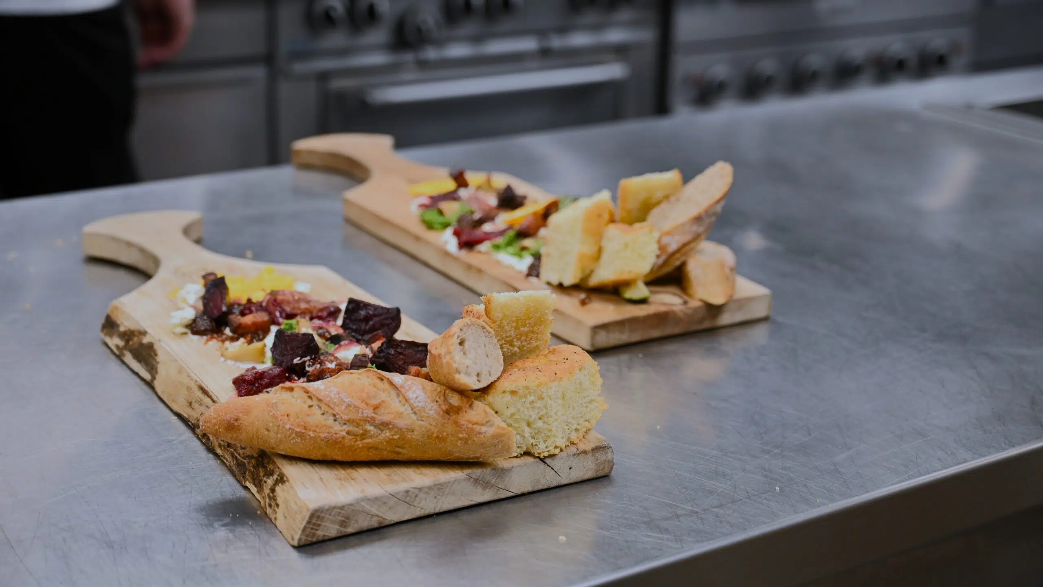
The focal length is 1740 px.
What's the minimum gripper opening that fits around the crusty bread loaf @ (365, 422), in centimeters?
5.7 cm.
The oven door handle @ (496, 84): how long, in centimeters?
42.4 cm.
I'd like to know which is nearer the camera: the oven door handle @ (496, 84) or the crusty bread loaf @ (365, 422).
The crusty bread loaf.
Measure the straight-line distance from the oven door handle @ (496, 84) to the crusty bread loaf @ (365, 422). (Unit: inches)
67.7 in.
